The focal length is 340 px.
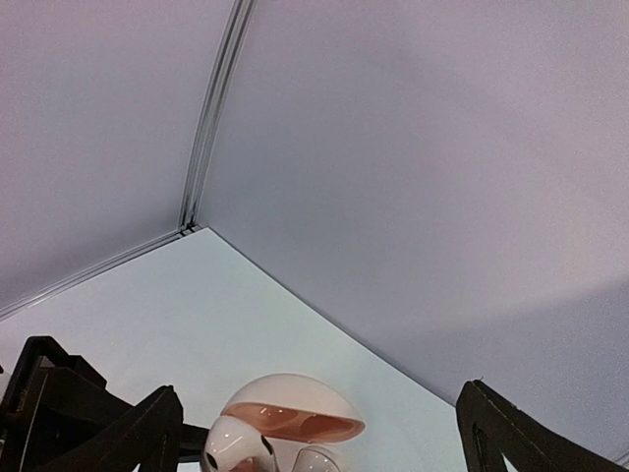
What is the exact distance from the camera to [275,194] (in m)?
0.65

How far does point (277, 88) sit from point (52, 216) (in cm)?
46.7

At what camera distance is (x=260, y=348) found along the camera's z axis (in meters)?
0.56

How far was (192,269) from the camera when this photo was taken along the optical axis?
2.141ft

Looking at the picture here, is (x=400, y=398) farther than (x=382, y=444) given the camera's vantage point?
Yes

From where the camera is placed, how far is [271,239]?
2.275ft

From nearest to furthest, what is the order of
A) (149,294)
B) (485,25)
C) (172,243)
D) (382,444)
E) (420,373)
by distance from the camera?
1. (485,25)
2. (382,444)
3. (149,294)
4. (420,373)
5. (172,243)

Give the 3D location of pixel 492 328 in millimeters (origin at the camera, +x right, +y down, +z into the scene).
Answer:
(307, 163, 512)

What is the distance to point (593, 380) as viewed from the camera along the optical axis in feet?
1.42

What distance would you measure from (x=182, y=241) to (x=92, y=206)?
0.740 feet

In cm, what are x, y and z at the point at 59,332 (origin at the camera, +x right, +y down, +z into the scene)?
(-41.3, 15.7, 41.4)

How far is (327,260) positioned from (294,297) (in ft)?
0.41

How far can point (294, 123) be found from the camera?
57.8cm

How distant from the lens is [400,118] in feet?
1.59

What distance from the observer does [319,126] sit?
556 mm

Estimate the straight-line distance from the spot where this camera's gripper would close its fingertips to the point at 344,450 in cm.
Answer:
45.8

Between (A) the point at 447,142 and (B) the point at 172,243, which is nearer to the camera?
(A) the point at 447,142

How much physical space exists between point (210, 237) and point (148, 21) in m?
0.49

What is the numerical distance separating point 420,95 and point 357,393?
50.7 cm

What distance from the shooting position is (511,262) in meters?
0.46

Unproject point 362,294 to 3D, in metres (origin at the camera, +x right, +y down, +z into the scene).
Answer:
(0.087, 0.113, 0.625)

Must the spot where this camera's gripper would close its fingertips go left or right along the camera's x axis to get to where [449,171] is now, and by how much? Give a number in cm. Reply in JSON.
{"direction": "right", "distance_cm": 20.0}

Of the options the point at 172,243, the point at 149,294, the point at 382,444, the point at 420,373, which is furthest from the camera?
the point at 172,243

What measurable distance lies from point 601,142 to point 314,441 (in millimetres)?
508

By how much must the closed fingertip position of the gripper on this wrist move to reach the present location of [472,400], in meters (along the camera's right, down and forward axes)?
(0.046, -0.003, -0.008)

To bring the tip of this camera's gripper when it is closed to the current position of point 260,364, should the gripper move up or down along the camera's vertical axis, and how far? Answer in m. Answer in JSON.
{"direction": "down", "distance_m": 0.166}

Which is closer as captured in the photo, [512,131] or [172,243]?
[512,131]
